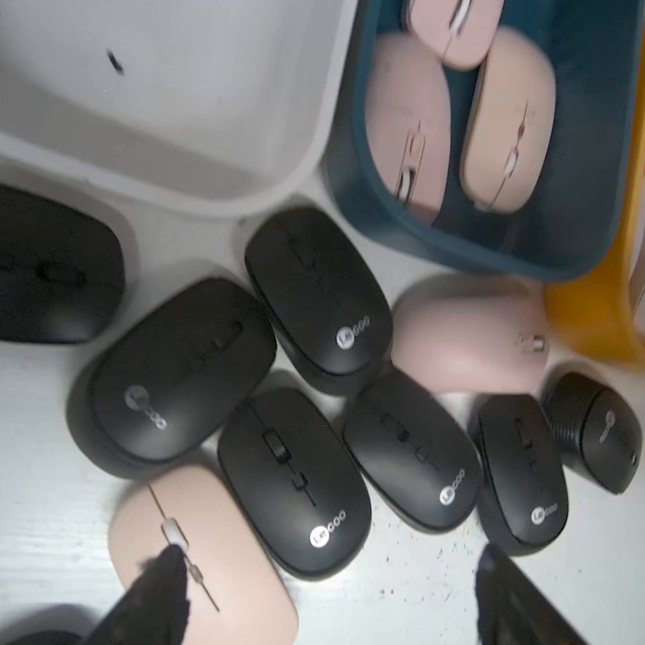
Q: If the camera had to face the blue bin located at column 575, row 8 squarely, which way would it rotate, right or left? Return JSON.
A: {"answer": "right"}
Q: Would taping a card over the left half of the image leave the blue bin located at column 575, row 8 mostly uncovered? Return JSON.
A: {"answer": "yes"}
